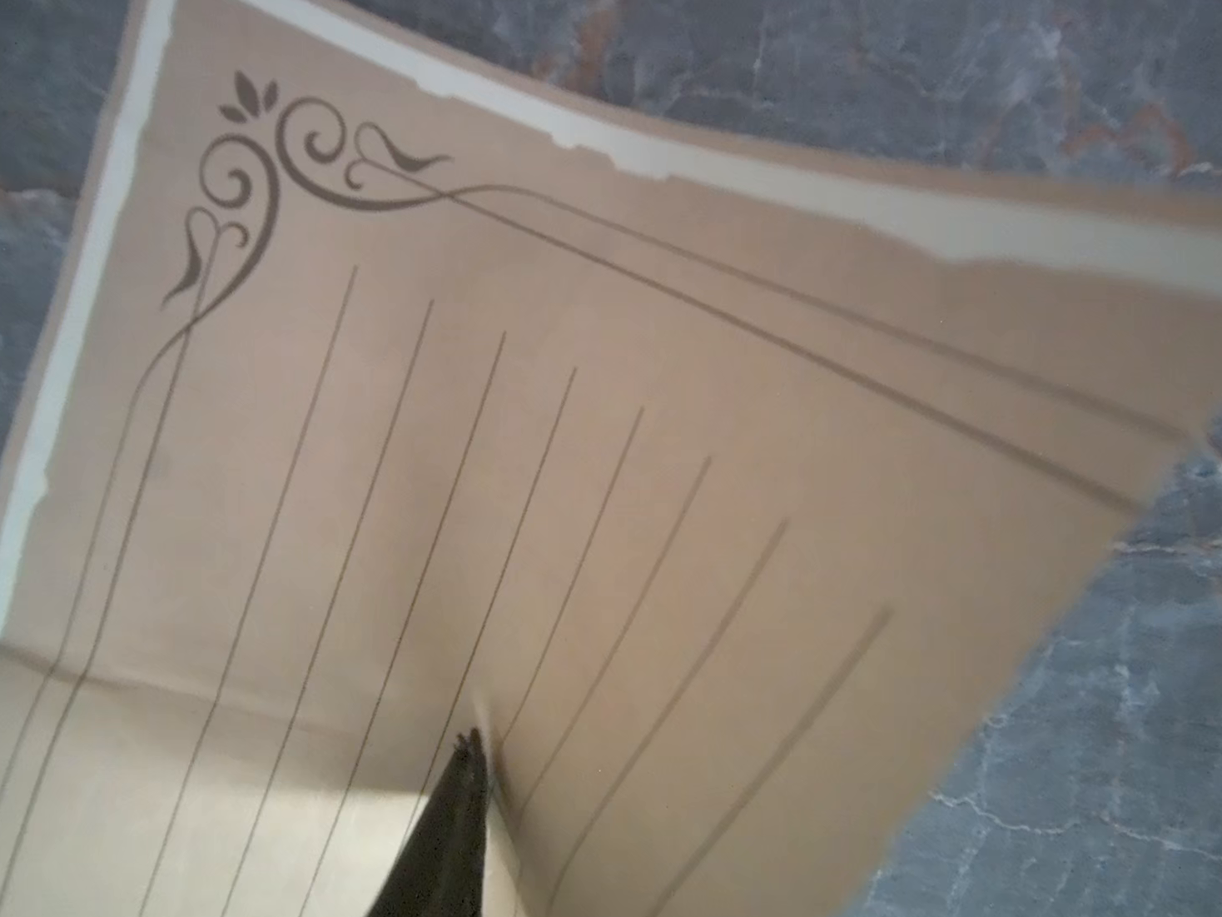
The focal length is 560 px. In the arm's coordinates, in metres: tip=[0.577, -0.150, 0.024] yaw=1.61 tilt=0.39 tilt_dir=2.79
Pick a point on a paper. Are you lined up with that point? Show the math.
Paper: pixel (539, 470)
Going straight down, the gripper lands at: (546, 775)
Gap right in the image ≈ -0.001 m
Gap up in the image ≈ 0.049 m
Image right, in the arm's axes = (cos(yaw), sin(yaw)) = (cos(1.61), sin(1.61)) = (-0.039, 0.999)
Image up, in the arm's axes = (-sin(yaw), cos(yaw)) = (-0.999, -0.039)
Move = gap right * image right + gap up * image up = -0.001 * (-0.039, 0.999) + 0.049 * (-0.999, -0.039) = (-0.049, -0.003) m
New position = tip + move = (0.577, -0.150) + (-0.049, -0.003) = (0.528, -0.153) m
Distance to move = sqrt((-0.049)^2 + (-0.003)^2) = 0.049 m
Lined up (within 0.02 m)? 0.049 >= 0.02, so no
